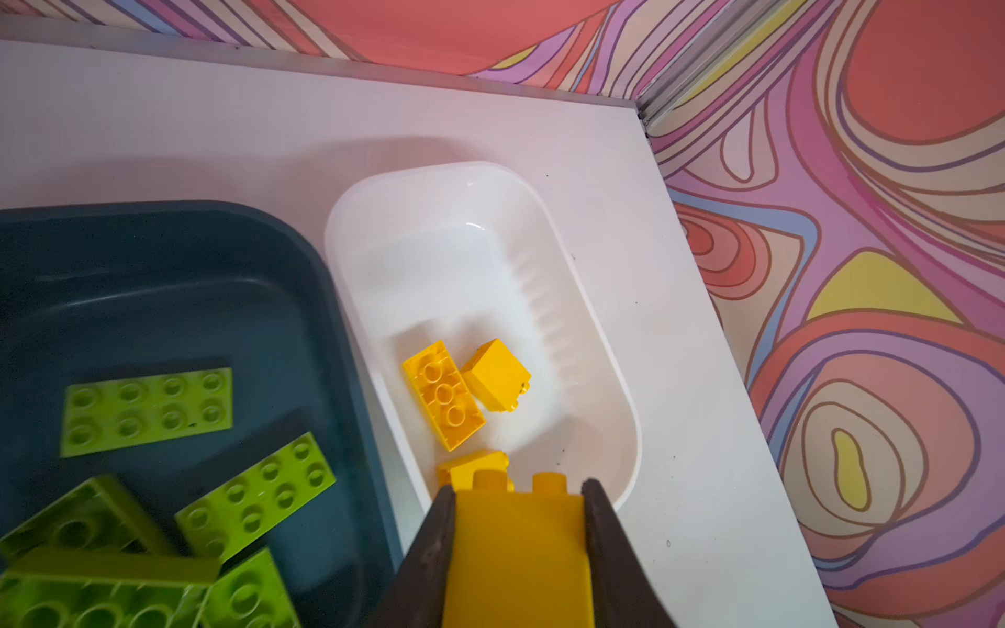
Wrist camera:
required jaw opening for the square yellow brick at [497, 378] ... 4.5 centimeters
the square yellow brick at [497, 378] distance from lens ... 25.2 centimeters
